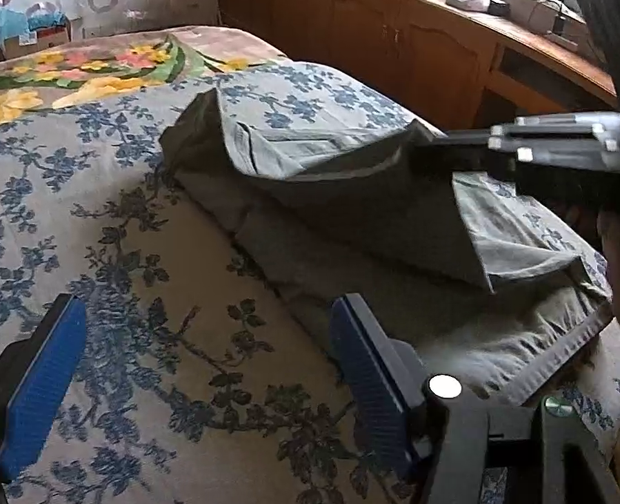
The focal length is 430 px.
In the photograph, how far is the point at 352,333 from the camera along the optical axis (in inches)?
3.99

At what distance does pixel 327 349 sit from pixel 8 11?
6.478 feet

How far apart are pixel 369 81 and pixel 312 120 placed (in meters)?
1.339

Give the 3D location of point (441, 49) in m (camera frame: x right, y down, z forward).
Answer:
(0.486, -0.662, 1.306)

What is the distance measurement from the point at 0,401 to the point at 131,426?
0.119m

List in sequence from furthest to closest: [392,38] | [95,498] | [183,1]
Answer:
[183,1] → [392,38] → [95,498]

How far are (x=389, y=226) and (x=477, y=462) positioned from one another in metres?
0.183

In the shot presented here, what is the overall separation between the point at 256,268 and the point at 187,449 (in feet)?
0.378

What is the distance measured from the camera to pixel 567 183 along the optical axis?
15.4 cm

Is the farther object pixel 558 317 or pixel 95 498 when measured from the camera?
pixel 558 317

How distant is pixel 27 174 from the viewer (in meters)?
0.265

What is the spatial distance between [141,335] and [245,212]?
0.327 ft

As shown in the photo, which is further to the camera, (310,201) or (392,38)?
(392,38)

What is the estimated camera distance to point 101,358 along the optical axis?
0.609 feet

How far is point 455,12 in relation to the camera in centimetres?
120.3

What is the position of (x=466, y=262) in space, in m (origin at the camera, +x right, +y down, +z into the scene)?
(0.090, 0.008, 0.234)

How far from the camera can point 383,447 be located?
7.9 centimetres

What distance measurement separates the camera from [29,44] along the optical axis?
1294 mm

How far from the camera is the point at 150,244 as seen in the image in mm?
246

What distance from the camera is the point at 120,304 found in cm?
21.1

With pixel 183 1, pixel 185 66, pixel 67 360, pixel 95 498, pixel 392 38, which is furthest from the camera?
pixel 183 1

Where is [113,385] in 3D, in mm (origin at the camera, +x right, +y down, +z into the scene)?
(-88, 65, 177)
